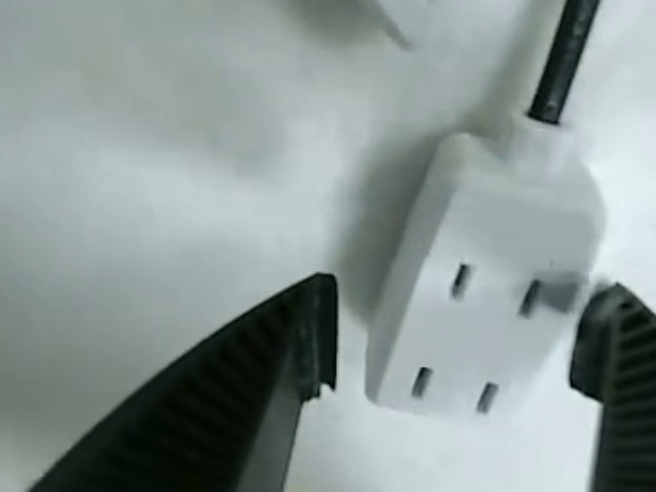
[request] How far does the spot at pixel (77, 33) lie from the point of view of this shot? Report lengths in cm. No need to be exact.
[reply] 13 centimetres
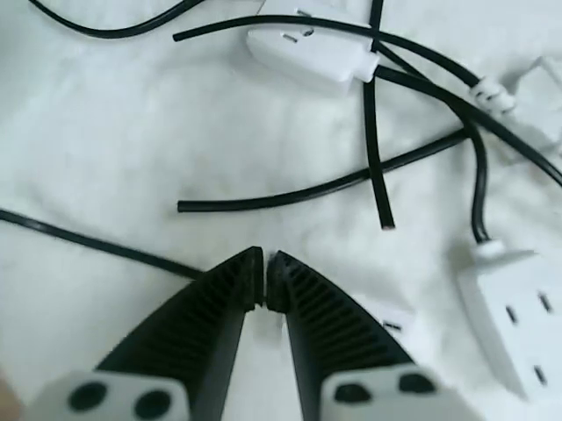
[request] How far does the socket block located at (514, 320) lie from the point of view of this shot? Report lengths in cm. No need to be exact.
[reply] 15 centimetres
